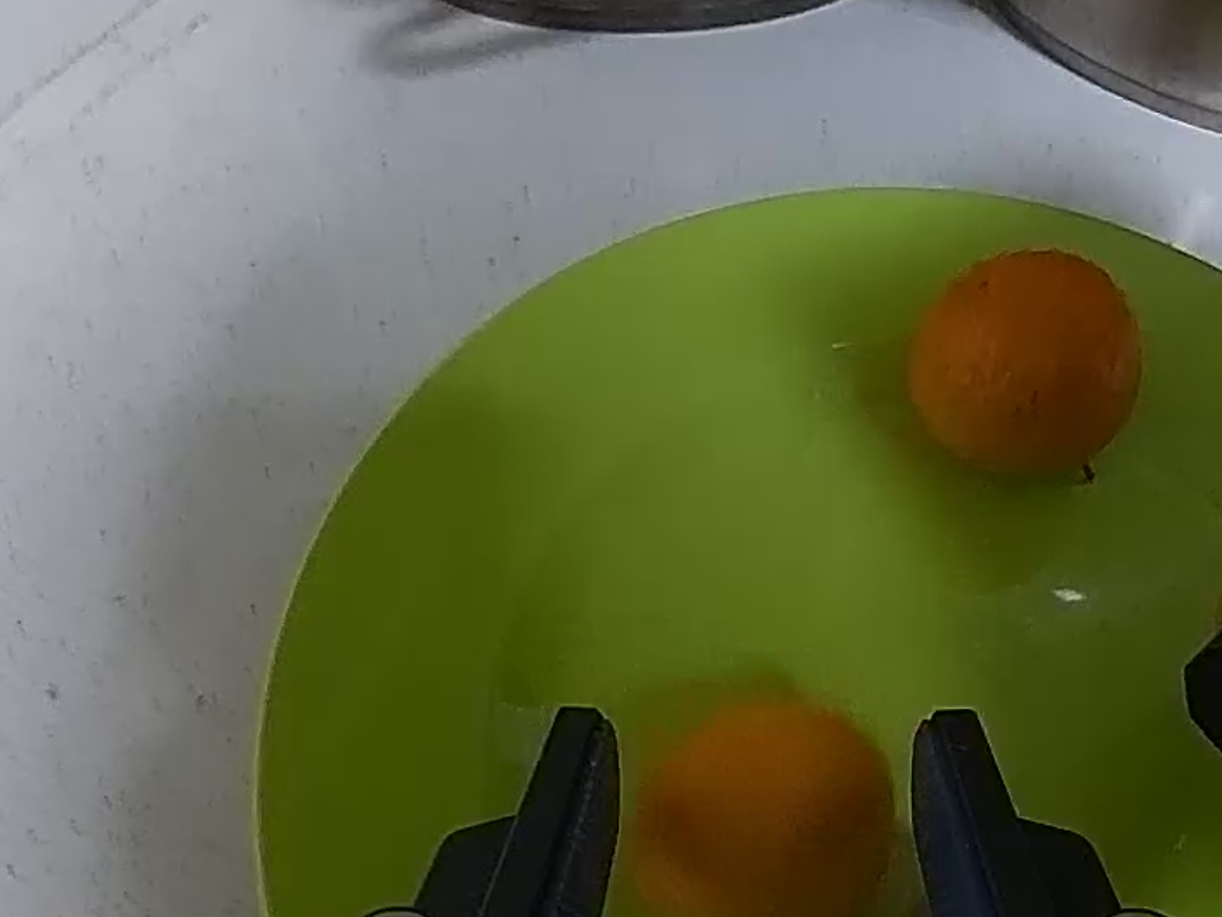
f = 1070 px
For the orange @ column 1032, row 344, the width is 4.0 cm.
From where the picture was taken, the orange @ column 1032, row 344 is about 16.5 cm away.
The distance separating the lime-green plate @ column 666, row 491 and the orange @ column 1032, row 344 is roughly 6.6 cm.
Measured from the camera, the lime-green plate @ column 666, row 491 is 18.2 cm away.
